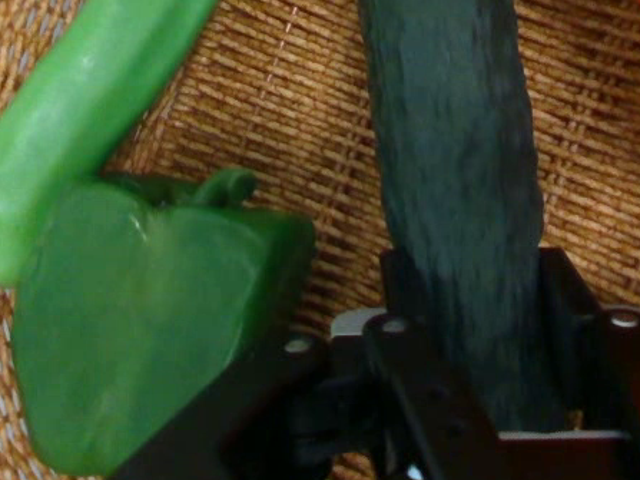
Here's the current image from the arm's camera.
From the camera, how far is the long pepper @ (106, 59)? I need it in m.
About 0.226 metres.
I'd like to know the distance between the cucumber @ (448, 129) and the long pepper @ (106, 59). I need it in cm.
approx 9.7 centimetres
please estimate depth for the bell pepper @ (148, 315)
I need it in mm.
Estimated at 208 millimetres.
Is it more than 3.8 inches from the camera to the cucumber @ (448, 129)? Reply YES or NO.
YES
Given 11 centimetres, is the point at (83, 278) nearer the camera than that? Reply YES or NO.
NO
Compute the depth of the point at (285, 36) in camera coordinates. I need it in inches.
Roughly 10.3 inches from the viewpoint.
